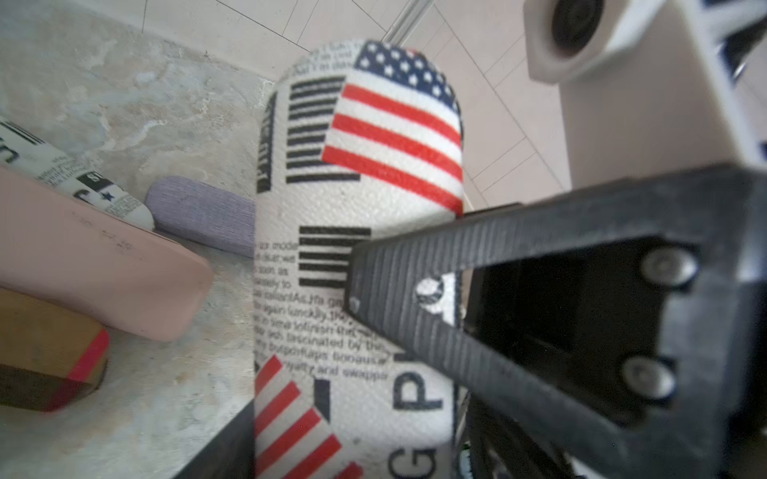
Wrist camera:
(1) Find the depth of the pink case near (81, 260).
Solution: I'd estimate 19.6 cm.
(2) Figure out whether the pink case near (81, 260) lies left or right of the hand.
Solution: Left!
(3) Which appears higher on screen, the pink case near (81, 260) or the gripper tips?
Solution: In the photo, the pink case near (81, 260) appears higher than the gripper tips.
